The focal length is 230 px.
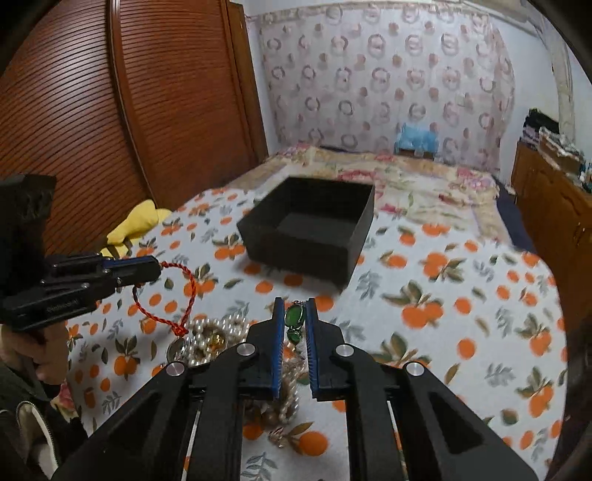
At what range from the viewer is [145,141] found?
2.333 ft

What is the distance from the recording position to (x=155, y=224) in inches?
24.10

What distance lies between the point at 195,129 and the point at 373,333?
1135mm

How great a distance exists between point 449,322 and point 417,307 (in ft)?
0.12

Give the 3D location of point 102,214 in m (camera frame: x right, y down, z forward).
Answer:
(-0.750, -0.137, 0.647)

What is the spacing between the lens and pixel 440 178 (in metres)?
1.00

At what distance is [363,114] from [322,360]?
2119mm

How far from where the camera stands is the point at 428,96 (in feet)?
4.34

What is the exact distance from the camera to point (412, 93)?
137.5cm

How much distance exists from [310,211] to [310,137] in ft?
6.64

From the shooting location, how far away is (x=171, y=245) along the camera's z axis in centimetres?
34.1

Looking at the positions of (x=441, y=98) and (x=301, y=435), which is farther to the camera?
(x=441, y=98)

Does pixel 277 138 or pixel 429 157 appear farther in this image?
pixel 277 138

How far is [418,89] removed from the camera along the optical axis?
1.33 m

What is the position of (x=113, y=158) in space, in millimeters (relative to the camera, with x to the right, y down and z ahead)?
(-713, -356, 630)

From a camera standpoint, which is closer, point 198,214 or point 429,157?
point 198,214

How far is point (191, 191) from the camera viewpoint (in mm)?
1012

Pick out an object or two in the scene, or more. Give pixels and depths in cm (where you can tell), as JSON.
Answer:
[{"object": "orange-print bedspread", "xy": [443, 295], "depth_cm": 19.8}, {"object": "yellow plush", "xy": [138, 222], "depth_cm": 58.6}, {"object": "black box", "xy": [310, 229]}, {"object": "wooden slatted door", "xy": [131, 108], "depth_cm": 59.3}]
